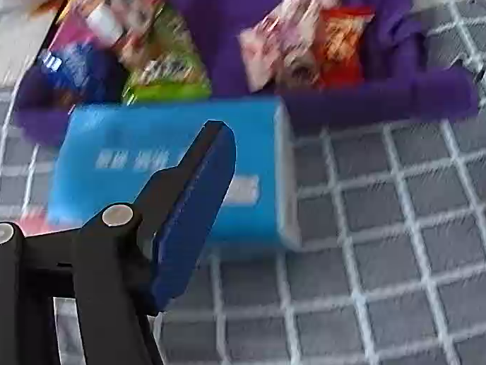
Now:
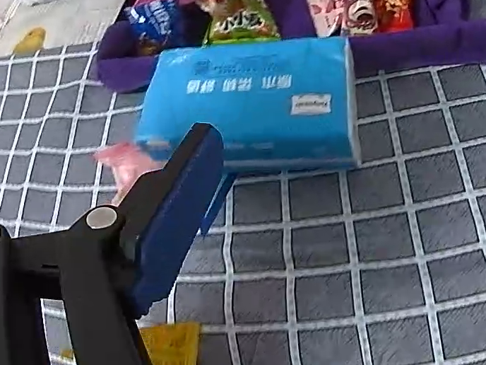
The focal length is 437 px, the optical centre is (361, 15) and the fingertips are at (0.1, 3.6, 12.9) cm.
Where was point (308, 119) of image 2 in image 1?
[230, 210]
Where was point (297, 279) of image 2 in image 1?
out of view
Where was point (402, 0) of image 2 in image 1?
[349, 43]
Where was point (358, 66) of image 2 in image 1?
[296, 125]
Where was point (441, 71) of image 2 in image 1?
[395, 130]
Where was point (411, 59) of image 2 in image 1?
[359, 116]
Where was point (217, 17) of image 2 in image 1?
[135, 66]
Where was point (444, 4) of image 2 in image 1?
[398, 49]
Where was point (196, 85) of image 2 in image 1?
[107, 156]
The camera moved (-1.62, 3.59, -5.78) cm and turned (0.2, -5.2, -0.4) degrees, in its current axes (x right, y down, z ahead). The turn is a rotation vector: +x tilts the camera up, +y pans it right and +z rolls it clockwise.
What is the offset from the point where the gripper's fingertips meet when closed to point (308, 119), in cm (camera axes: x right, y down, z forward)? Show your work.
Match in image 1: (230, 210)
Lens distortion: too large to triangulate
Depth by eye: about 27.0 cm
Right of the camera = (x - centre x) * depth / focal length = (308 - 361) * 27.0 / 437 = -3.3 cm
Down from the camera = (y - centre y) * depth / focal length = (119 - 15) * 27.0 / 437 = 6.4 cm
From the fingertips = (right, down, depth) - fingertips = (-3.3, 6.4, 27.0) - (0.1, 3.6, 12.9) = (-3.4, 2.8, 14.1) cm
Would the fingertips close on that exact spot? no
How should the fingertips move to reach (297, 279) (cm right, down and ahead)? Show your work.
Match in image 1: out of view, so can't triangulate
Depth by eye: about 24.0 cm
Right of the camera: about -4.1 cm
Down from the camera: about 16.8 cm
From the fingertips = (right, down, depth) - fingertips = (-4.1, 16.8, 24.0) - (0.1, 3.6, 12.9) = (-4.2, 13.2, 11.1) cm
Would the fingertips close on that exact spot? no
